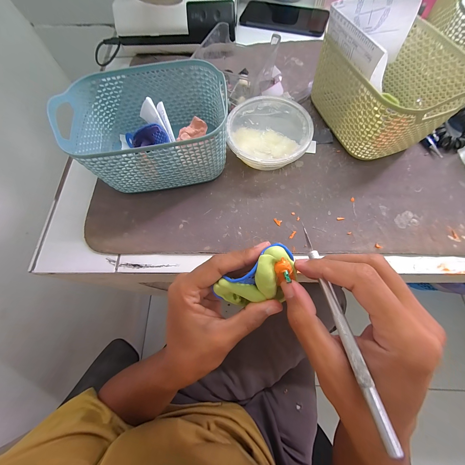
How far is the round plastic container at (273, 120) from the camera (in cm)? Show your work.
Opposite edges: (227, 133), (313, 133)
Physical size ~ 11.2 cm
Size in pixels = 313 - 227 = 86 px
Focal length ~ 200 px
Distance from the camera = focal length * physical size / size in pixels = 200 * 11.2 / 86 = 26.0 cm
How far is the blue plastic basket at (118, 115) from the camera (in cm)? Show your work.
Opposite edges: (47, 118), (227, 118)
Physical size ~ 21.7 cm
Size in pixels = 227 - 47 = 180 px
Distance from the camera = focal length * physical size / size in pixels = 200 * 21.7 / 180 = 24.1 cm
